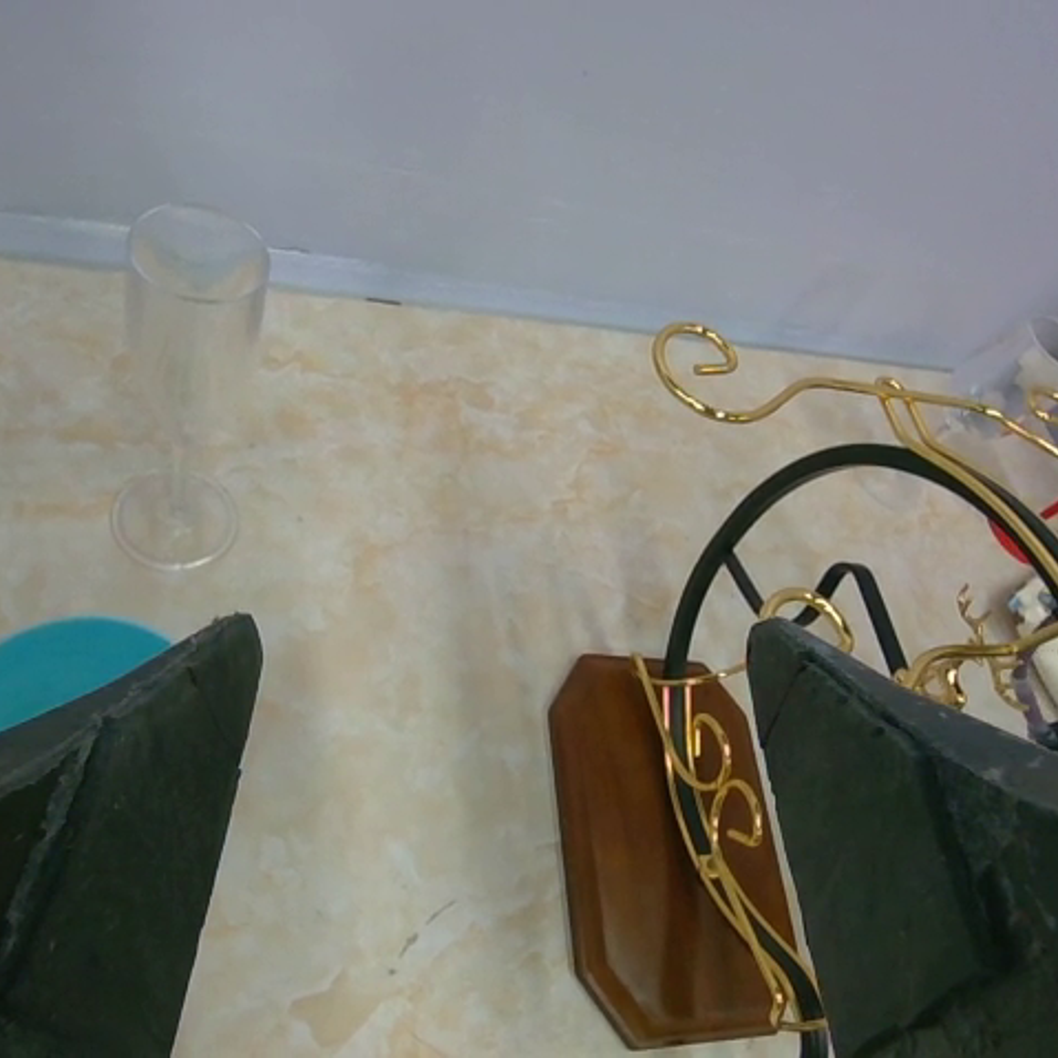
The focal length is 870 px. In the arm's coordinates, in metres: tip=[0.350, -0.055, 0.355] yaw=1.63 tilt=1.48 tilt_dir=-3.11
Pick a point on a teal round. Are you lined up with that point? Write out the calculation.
Teal round: at (38, 670)
Going straight down, the gripper lands at: (288, 948)
Gap right in the image ≈ -0.111 m
Gap up in the image ≈ 0.058 m
Image right, in the arm's axes = (cos(yaw), sin(yaw)) = (cos(1.63), sin(1.63)) = (-0.059, 0.998)
Image up, in the arm's axes = (-sin(yaw), cos(yaw)) = (-0.998, -0.059)
Move = gap right · image right + gap up · image up = -0.111 · (-0.059, 0.998) + 0.058 · (-0.998, -0.059) = (-0.051, -0.114) m
Target = tip + move = (0.350, -0.055) + (-0.051, -0.114) = (0.299, -0.169) m
Length of the move = √((-0.051)² + (-0.114)²) = 0.125 m
Lined up (within 0.02 m)? 0.125 ≥ 0.02, so no
